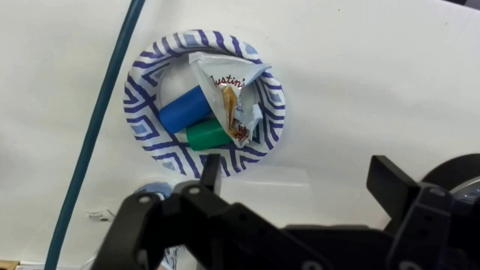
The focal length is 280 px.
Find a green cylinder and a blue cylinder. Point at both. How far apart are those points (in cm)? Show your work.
Green cylinder: at (207, 136), depth ≈ 28.1 cm
Blue cylinder: at (189, 108), depth ≈ 26.3 cm
Gap in the image plane ≈ 3.1 cm
Depth gap = 28.1 - 26.3 = 1.8 cm
Distance = √(gap in the image plane² + depth gap²) = √(3.1² + 1.8²) = 3.6 cm
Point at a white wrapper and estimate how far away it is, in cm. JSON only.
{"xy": [224, 72], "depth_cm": 22.5}
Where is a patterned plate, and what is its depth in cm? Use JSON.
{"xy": [165, 145], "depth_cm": 28.5}
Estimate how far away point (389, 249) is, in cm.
7.6
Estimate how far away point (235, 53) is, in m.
0.23
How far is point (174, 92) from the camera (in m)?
0.28
